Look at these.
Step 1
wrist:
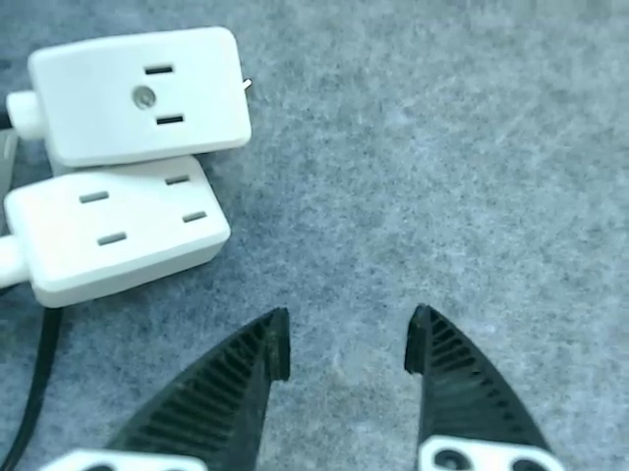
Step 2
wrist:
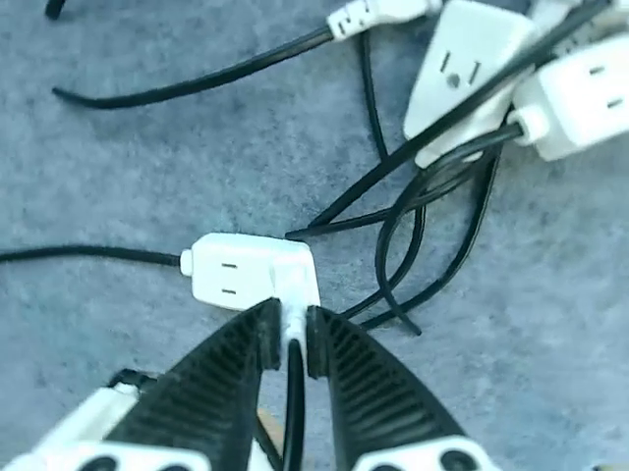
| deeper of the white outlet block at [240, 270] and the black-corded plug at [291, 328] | the white outlet block |
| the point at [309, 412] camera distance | 8.9 inches |
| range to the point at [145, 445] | 3.1 inches |
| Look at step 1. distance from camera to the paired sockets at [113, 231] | 4.7 inches |
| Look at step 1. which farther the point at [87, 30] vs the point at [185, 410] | the point at [87, 30] |
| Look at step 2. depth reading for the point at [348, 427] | 3.4 inches |
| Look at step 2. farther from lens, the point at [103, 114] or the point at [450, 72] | the point at [103, 114] |
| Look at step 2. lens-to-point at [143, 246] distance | 8.4 inches |
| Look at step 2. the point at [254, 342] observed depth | 4.4 inches |
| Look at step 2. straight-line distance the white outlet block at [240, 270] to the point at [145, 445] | 4.3 inches |
